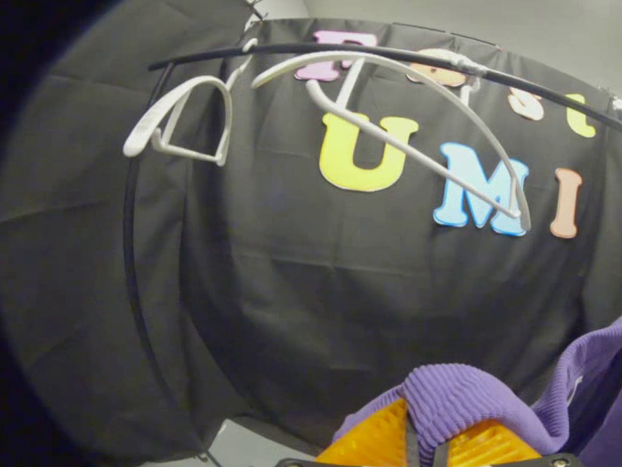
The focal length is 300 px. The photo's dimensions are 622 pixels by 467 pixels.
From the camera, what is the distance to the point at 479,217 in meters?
0.939

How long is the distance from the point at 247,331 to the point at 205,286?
25.7 cm

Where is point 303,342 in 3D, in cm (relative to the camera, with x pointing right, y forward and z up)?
(-5.3, 104.4, -45.5)

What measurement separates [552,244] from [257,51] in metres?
1.242

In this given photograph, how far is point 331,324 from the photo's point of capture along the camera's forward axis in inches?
40.22

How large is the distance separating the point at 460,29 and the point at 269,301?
1.587 m

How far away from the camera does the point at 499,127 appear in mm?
929

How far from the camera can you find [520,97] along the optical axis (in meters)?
0.907

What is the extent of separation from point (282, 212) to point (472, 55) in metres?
1.111

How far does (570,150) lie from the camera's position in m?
0.878

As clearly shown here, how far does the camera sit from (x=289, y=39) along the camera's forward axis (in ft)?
3.320

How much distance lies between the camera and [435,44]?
0.943 m

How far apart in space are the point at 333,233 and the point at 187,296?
683 millimetres

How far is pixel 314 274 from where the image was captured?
1040mm

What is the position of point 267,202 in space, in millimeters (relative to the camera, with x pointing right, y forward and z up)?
(-164, 1069, 125)

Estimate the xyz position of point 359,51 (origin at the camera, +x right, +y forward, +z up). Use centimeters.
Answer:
(3.5, 29.9, 25.6)

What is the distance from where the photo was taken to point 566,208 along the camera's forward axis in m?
0.883

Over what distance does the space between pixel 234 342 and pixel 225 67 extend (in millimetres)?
1271
